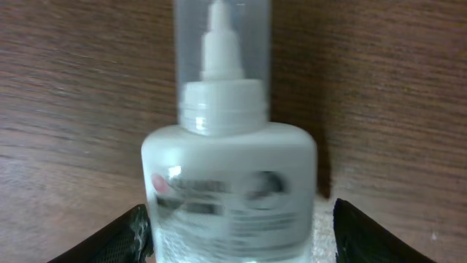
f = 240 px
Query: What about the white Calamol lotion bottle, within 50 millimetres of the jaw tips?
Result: Yes
